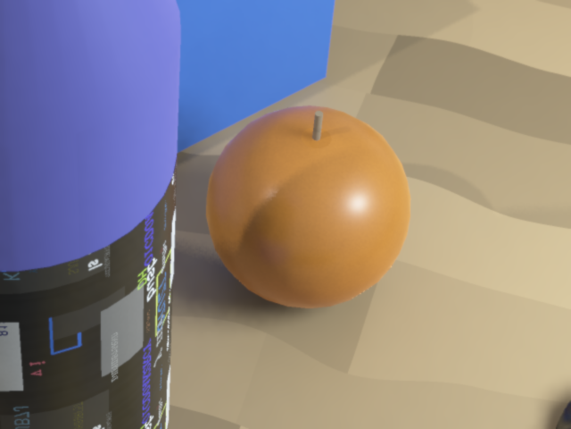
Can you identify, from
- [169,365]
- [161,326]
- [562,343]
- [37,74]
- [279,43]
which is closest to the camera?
[37,74]

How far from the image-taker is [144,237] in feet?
1.171

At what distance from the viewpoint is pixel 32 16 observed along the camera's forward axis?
0.306 metres

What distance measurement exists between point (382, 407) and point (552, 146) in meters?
0.142

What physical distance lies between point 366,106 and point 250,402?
0.147 m

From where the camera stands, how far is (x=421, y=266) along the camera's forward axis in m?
0.554

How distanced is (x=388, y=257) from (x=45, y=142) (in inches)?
8.45

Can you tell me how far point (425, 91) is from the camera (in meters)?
0.618

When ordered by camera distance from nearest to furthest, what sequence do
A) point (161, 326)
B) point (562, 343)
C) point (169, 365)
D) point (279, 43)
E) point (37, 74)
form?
point (37, 74) → point (161, 326) → point (169, 365) → point (562, 343) → point (279, 43)

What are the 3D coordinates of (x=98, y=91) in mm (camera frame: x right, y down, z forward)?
(-37, -24, 318)

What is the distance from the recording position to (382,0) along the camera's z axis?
2.148ft

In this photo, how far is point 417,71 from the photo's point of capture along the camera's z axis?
24.63 inches

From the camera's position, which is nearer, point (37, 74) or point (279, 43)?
point (37, 74)

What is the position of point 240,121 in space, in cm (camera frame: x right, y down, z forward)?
(-1.7, -3.4, 59.9)

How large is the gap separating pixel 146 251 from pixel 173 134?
2.8 cm

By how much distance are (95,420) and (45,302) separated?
4.9 cm

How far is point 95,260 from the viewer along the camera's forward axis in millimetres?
347

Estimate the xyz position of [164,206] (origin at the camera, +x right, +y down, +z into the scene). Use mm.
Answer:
(-27, -2, 361)

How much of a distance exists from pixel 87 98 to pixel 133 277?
5.8 cm

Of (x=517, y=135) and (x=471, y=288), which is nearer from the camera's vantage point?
(x=471, y=288)

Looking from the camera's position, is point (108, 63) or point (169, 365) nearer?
point (108, 63)

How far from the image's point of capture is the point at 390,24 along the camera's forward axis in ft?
2.114

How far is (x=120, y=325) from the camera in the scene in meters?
0.369
